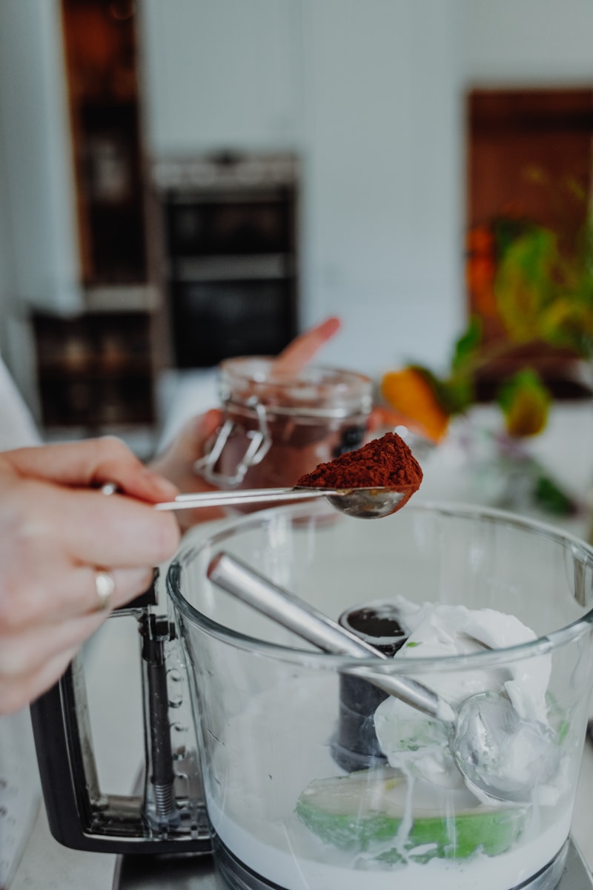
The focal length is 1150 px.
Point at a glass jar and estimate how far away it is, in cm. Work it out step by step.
Location: (284, 422)
Opposite edges: (196, 464), (370, 390)
Size in the image = sqrt((370 - 196)**2 + (464 - 390)**2) = 189 px
Real size ~ 10.9 cm
Depth = focal length * real size / size in the image = 1150 * 10.9 / 189 = 66.3 cm
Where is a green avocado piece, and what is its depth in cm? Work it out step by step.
Location: (383, 813)
Opposite edges: (298, 802), (518, 836)
Size in the image = sqrt((518 - 298)**2 + (836 - 802)**2) = 223 px
Real size ~ 8.6 cm
Depth = focal length * real size / size in the image = 1150 * 8.6 / 223 = 44.3 cm
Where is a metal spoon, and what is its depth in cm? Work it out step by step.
Location: (466, 722)
Opposite edges: (213, 560), (548, 779)
Size in the image = sqrt((548 - 213)**2 + (779 - 560)**2) = 400 px
Real size ~ 15.6 cm
Depth = focal length * real size / size in the image = 1150 * 15.6 / 400 = 44.9 cm
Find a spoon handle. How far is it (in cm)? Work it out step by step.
Location: (320, 631)
Opposite edges: (212, 560), (454, 718)
Size in the image = sqrt((454 - 212)**2 + (718 - 560)**2) = 289 px
Real size ~ 11.9 cm
Depth = focal length * real size / size in the image = 1150 * 11.9 / 289 = 47.4 cm
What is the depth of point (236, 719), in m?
0.467
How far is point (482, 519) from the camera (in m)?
0.577
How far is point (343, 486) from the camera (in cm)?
45.1
